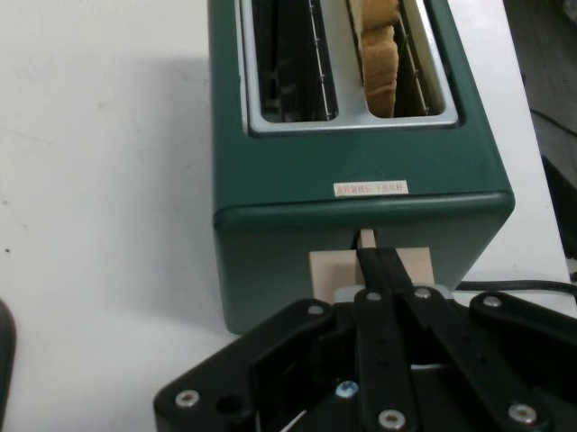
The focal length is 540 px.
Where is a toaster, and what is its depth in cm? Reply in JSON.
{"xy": [311, 170], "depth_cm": 22.4}
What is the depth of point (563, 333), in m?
0.129
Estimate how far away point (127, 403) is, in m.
0.327
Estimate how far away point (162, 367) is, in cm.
33.8
